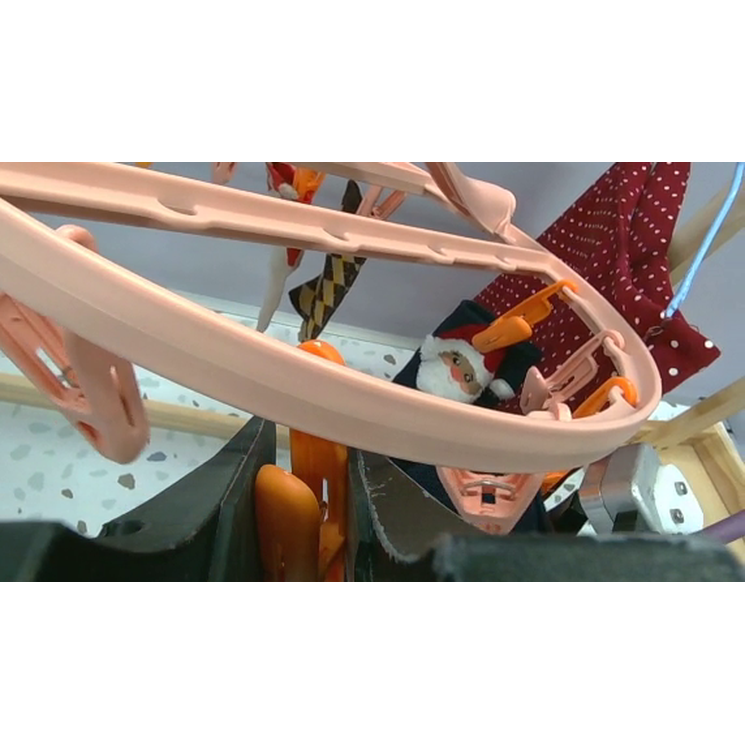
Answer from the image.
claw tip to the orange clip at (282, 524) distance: 4.4cm
